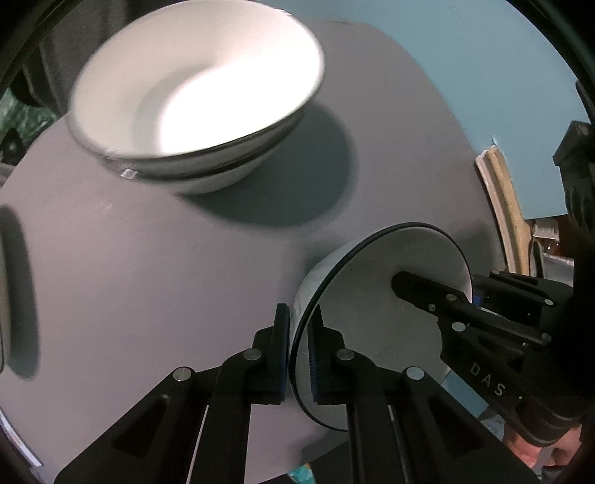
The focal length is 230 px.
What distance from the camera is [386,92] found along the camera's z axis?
6.57 inches

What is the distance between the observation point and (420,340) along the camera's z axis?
0.124 meters

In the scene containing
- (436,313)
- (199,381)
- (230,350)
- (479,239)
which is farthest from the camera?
(479,239)

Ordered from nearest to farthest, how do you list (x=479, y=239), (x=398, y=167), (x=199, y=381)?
1. (x=199, y=381)
2. (x=398, y=167)
3. (x=479, y=239)

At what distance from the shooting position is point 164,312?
11.2cm

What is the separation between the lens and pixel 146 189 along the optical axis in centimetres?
11.2

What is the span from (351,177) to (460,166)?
0.504 feet

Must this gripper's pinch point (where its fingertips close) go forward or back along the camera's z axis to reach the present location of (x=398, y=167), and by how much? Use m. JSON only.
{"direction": "forward", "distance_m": 0.031}

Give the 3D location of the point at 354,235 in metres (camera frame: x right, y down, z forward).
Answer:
(0.038, -0.010, 0.146)

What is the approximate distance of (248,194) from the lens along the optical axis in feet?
0.424

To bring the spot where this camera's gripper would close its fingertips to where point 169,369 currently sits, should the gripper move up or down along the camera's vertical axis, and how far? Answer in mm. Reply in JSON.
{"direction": "down", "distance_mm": 38}

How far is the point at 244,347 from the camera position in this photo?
0.123m

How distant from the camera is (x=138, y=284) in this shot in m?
0.108

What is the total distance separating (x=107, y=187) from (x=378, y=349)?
0.207 meters

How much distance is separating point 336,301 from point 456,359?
0.076 meters

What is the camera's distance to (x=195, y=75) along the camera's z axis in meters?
0.097

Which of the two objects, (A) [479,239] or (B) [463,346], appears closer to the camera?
(B) [463,346]

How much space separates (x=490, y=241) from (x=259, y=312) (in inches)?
10.55

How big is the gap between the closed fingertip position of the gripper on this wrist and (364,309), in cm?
4.2

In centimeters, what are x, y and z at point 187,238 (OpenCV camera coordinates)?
(-6.2, -0.7, 11.8)

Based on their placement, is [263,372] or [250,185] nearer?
[263,372]

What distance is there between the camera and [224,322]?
0.397 feet

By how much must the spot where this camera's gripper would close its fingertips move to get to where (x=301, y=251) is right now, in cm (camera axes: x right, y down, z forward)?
(0.3, -3.4, 0.5)

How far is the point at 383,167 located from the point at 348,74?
0.320 feet

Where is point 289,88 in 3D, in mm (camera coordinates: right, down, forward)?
(-3, -75, 86)

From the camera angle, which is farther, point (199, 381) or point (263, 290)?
point (263, 290)

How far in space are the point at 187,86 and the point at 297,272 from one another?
134 mm
